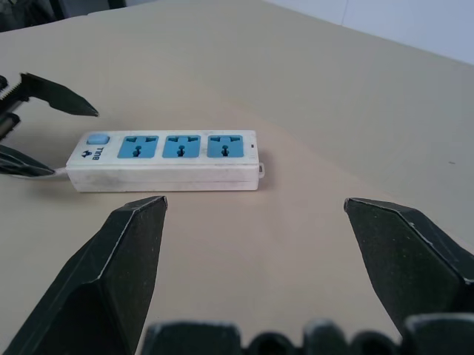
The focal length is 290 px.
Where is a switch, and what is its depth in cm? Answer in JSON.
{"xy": [101, 138], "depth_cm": 27.8}
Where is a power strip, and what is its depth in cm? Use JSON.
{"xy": [115, 160], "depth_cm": 26.3}
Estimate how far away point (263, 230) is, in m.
0.24
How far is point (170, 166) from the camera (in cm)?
26.1
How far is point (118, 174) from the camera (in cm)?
26.5
